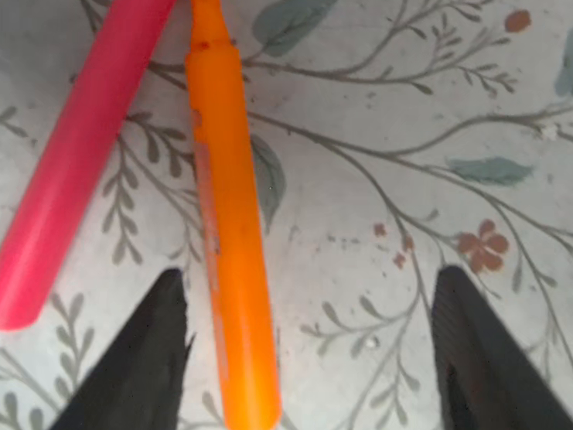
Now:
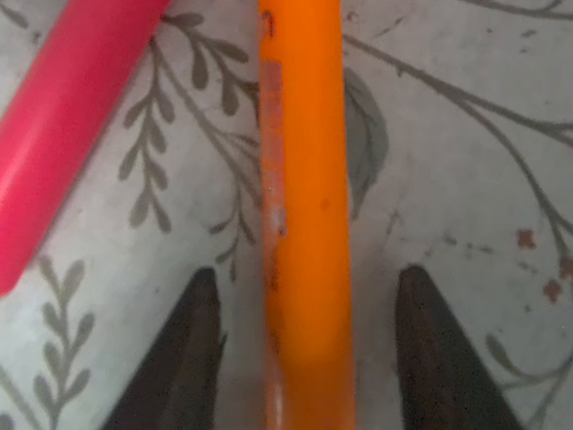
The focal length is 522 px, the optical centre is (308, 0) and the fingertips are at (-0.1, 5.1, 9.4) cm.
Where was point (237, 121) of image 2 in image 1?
[181, 180]
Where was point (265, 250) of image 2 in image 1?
[208, 265]
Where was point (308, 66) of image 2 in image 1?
[227, 143]
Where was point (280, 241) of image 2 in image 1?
[217, 257]
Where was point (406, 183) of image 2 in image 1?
[300, 205]
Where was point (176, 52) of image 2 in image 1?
[135, 140]
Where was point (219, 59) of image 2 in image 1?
[166, 141]
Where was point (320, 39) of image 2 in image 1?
[233, 125]
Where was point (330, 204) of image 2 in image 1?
[248, 228]
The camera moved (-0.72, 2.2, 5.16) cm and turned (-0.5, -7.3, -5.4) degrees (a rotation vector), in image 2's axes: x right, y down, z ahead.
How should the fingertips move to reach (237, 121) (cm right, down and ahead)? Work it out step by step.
Same point in image 1: (181, 180)
Lens distortion: small, but non-square pixels can throw off triangulation
Depth by eye: about 10.0 cm
Right of the camera = (x - centre x) * depth / focal length = (237 - 308) * 10.0 / 522 = -1.4 cm
Down from the camera = (y - centre y) * depth / focal length = (121 - 0) * 10.0 / 522 = 2.3 cm
From the fingertips = (right, down, depth) - fingertips = (-1.4, 2.3, 10.0) - (-0.1, 5.1, 9.4) = (-1.3, -2.8, 0.6) cm
If I closed now, would that point be between the fingertips? no
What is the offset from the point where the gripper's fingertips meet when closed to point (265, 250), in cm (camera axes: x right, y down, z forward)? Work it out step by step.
Same point in image 1: (208, 265)
Lens distortion: small, but non-square pixels can throw off triangulation
Depth by eye: about 8.9 cm
Right of the camera: about -0.7 cm
Down from the camera: about 4.0 cm
From the fingertips = (right, down, depth) - fingertips = (-0.7, 4.0, 8.9) - (-0.1, 5.1, 9.4) = (-0.6, -1.1, -0.5) cm
If I closed now, would that point be between the fingertips? maybe
